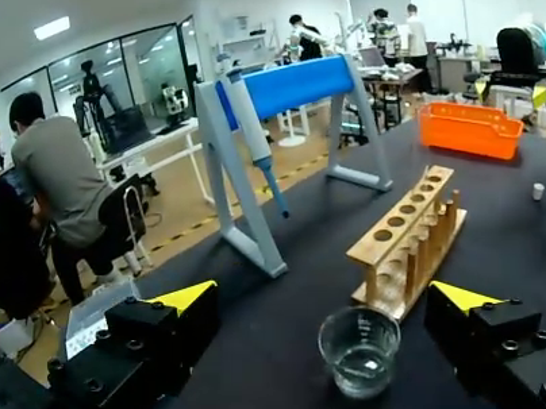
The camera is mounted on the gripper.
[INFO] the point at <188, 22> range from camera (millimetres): 4559
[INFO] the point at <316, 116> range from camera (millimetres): 4094
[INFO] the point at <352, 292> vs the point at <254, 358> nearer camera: point at <254, 358>
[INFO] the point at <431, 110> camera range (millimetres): 720
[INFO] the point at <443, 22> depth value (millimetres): 3807
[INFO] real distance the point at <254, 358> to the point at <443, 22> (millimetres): 5865
